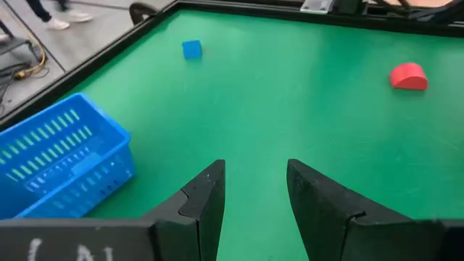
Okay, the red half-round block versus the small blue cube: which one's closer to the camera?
the red half-round block
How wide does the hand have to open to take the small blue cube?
31 millimeters
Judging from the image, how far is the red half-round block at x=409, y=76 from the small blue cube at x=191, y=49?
314 millimeters
